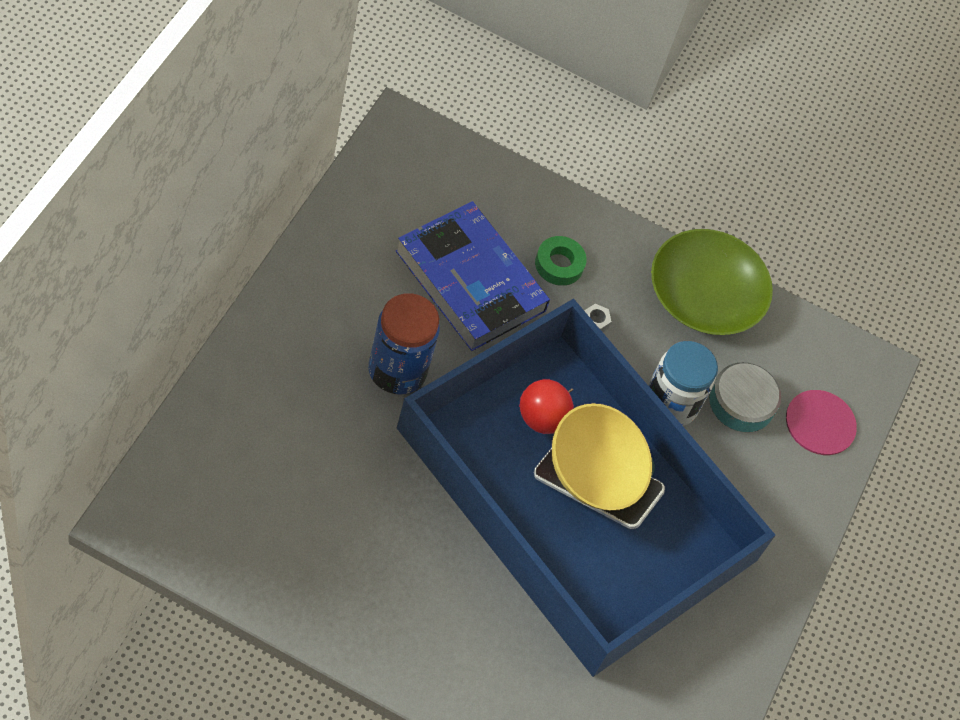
the spot at pixel (822, 556) z-depth - 223 centimeters
depth of the coaster at (821, 422) - 232 centimeters
viewer distance to the spot at pixel (933, 452) - 337 centimeters
the bowl at (711, 281) distance from lens - 240 centimeters
distance camera to the can at (745, 397) - 228 centimeters
depth to the spot at pixel (620, 481) - 219 centimeters
